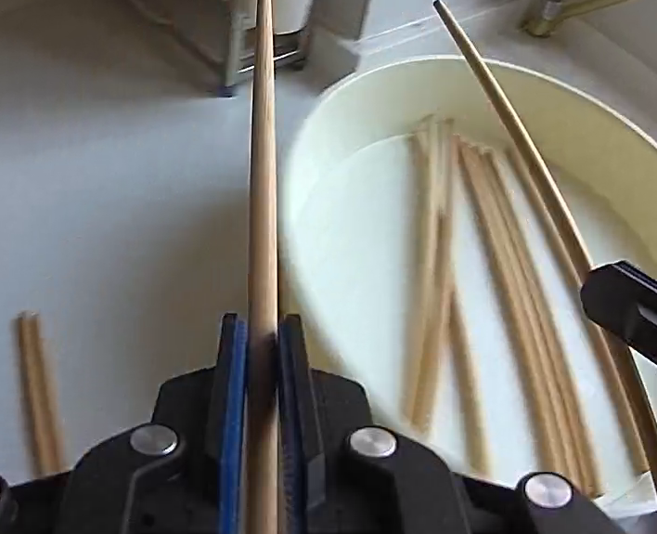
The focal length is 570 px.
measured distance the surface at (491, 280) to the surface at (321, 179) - 12 cm.
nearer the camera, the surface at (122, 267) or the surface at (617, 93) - The surface at (122, 267).
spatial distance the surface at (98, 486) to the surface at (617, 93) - 63 cm.
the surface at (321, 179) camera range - 33 cm.
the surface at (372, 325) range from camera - 28 cm.
